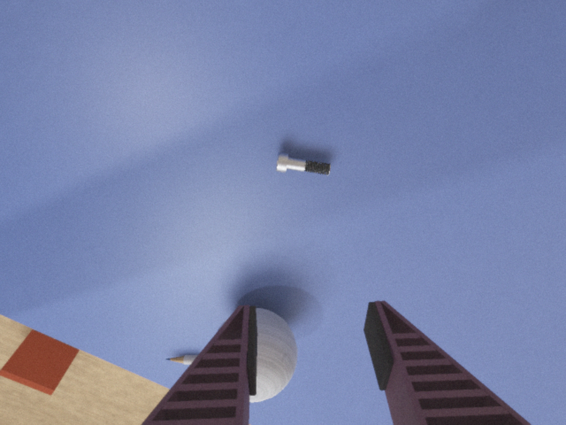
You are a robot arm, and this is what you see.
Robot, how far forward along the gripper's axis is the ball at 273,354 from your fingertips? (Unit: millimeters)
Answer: Approx. 77 mm.
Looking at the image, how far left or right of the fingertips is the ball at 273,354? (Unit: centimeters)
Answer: Maybe 1.2 cm to the left.
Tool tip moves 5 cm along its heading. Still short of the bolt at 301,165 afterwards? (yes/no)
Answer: yes
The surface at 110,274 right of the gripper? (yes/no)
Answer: no
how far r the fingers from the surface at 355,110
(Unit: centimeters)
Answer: 13.4 cm, roughly.
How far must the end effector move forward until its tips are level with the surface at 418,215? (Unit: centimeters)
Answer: 12.0 cm along the approach axis.
